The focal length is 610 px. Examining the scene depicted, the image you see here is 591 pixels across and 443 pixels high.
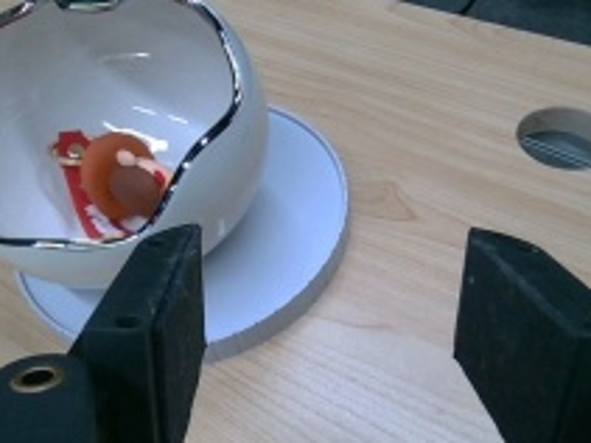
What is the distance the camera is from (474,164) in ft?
1.058

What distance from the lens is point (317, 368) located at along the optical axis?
25.3cm

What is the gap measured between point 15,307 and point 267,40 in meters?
0.237

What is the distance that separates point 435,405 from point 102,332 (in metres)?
0.193

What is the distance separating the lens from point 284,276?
0.879 feet

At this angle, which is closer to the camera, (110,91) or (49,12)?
(49,12)

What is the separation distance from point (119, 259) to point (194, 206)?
3.4cm

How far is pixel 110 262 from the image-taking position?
222 mm

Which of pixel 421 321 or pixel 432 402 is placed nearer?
pixel 432 402

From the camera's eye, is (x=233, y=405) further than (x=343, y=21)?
No

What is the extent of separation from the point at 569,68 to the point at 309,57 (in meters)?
0.157

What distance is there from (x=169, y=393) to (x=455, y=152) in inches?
10.90

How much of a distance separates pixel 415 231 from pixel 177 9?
14.7cm

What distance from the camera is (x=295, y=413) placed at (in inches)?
9.47

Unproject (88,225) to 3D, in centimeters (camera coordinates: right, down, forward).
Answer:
(-9.6, 0.2, 27.8)

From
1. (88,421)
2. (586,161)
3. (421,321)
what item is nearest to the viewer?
(88,421)

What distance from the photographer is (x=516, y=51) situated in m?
0.383

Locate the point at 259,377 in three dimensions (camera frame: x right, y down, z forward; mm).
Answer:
(-15, 65, 253)

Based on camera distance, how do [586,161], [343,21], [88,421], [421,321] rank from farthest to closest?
[343,21] > [586,161] > [421,321] > [88,421]

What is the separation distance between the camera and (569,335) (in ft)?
0.238

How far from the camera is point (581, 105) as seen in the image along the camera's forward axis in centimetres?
34.5

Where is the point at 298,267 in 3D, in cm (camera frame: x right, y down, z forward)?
(0.1, 2.1, 27.0)

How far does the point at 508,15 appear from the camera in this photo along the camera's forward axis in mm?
1552
